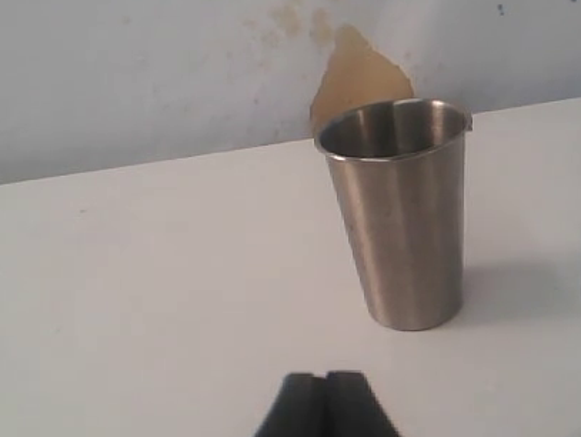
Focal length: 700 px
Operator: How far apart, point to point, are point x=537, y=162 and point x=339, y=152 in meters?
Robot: ~0.273 m.
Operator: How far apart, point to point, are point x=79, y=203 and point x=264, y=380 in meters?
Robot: ~0.359 m.
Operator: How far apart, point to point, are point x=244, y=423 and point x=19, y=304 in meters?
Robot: ~0.247 m.
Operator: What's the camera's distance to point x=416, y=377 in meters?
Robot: ~0.403 m.
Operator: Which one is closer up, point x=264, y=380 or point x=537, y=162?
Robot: Point x=264, y=380.
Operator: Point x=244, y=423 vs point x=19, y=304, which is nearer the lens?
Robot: Point x=244, y=423.
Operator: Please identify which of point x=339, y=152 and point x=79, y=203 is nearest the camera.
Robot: Point x=339, y=152.
